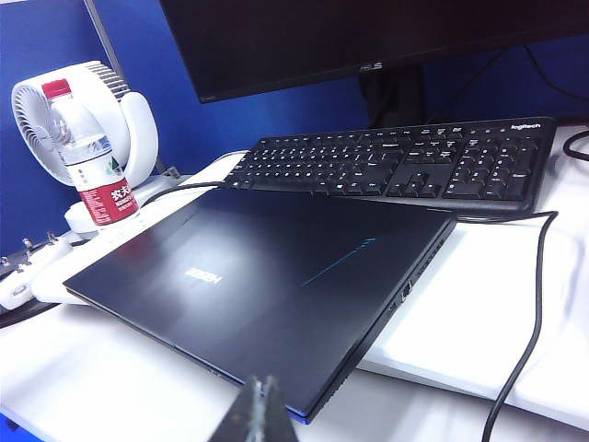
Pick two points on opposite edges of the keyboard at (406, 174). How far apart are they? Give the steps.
Real span ~ 40.7 cm
Opposite edges: (230, 187), (544, 164)
Apparent span = sqrt((544 - 230)**2 + (187 - 164)**2) = 315 px
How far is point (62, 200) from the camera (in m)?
0.875
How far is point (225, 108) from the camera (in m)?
0.856
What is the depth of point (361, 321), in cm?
29.6
